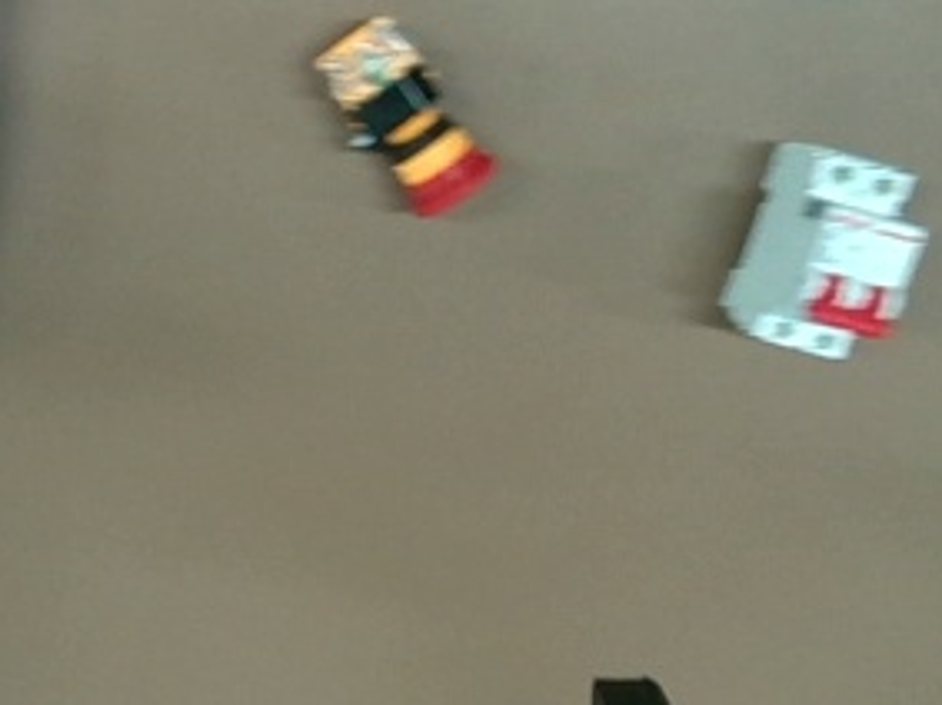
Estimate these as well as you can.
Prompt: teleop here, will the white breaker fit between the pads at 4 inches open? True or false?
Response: true

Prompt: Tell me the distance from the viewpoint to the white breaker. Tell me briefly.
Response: Roughly 18.7 inches.

